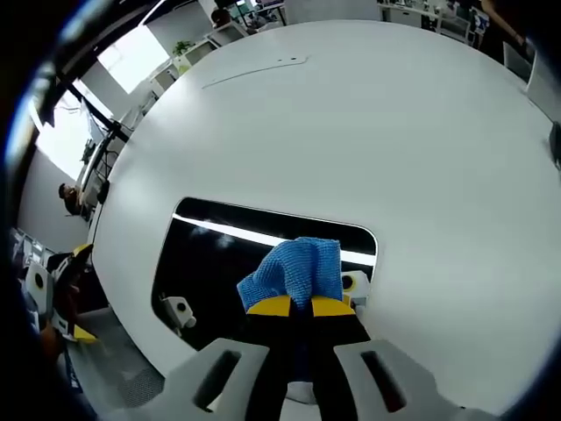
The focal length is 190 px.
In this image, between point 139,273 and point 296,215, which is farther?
point 139,273

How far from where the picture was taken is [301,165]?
0.601 ft

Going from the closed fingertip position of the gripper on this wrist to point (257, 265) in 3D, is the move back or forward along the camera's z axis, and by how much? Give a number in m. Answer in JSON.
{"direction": "forward", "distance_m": 0.024}

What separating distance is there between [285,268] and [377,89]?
269 millimetres

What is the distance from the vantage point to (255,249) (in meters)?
0.157

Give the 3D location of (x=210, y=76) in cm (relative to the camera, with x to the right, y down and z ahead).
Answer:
(-25.2, -42.8, 41.5)

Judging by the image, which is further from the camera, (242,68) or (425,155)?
(242,68)

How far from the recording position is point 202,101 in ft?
1.108

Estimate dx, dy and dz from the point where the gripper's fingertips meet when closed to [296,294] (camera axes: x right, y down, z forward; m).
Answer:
(-0.008, -0.009, -0.028)

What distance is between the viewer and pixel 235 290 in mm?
148

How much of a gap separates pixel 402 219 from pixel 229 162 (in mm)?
202

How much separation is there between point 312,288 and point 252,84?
365 mm

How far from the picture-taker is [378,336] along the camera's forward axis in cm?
10.8

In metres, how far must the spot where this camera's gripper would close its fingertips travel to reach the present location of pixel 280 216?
0.067

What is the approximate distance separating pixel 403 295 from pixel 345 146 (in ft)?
0.494

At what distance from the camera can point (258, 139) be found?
21.7cm

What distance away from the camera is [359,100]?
0.658 ft

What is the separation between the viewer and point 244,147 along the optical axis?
0.714ft

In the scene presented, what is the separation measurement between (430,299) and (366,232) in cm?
8.2

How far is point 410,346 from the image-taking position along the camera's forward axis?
3.76 inches

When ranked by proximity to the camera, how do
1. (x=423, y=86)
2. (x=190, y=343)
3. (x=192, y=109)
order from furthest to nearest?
(x=192, y=109) → (x=423, y=86) → (x=190, y=343)

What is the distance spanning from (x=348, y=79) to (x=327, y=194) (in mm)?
214

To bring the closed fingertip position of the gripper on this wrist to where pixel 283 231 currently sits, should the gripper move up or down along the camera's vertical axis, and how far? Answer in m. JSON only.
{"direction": "up", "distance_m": 0.040}

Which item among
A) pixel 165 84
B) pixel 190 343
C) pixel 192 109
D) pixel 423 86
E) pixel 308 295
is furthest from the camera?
pixel 165 84

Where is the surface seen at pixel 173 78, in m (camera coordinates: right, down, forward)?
(-2.897, -3.311, 2.864)

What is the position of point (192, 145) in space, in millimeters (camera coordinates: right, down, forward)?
(-168, -116, 263)
